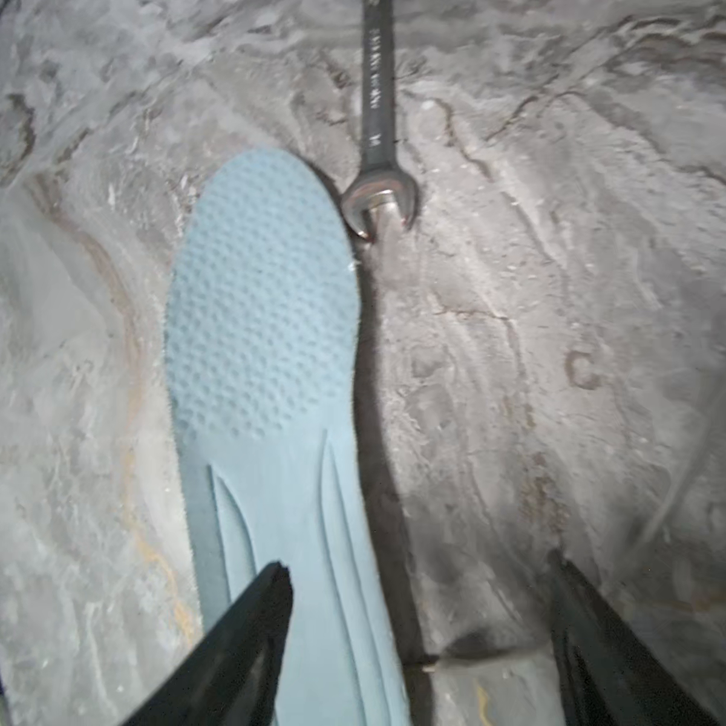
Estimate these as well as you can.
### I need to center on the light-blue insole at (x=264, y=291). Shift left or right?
Left, as far as I can tell.

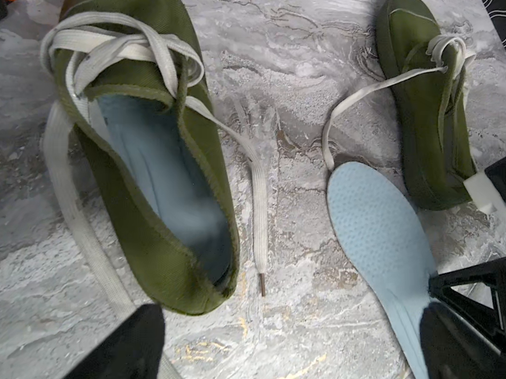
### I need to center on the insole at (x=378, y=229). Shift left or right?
Right, as far as I can tell.

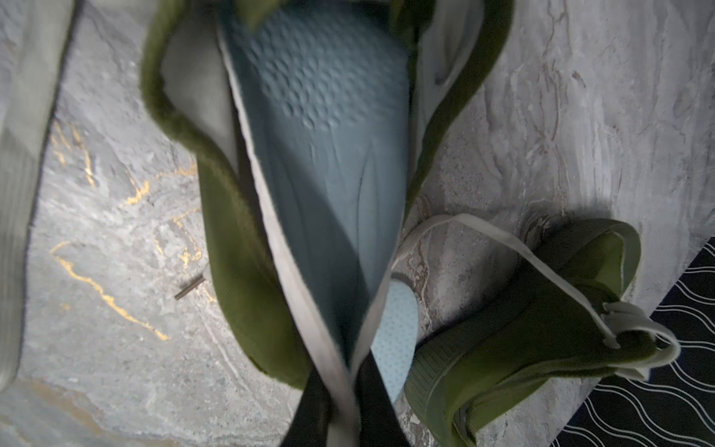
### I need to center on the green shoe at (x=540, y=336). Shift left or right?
Right, as far as I can tell.

